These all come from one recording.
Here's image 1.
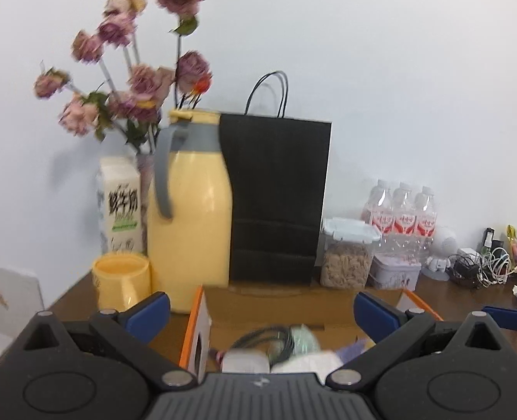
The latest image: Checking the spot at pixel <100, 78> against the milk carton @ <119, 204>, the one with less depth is the milk carton @ <119, 204>.
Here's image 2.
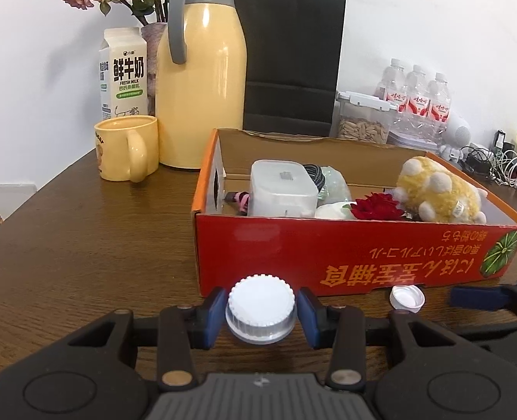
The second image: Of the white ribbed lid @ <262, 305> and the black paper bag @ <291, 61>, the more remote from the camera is the black paper bag.
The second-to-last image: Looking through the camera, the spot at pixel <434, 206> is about 631 millimetres away.
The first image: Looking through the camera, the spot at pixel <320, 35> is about 582 millimetres away.
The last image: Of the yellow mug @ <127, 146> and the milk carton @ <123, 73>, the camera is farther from the milk carton.
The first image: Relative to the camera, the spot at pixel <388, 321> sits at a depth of 101 millimetres.
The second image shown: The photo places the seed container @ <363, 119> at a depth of 506 millimetres.
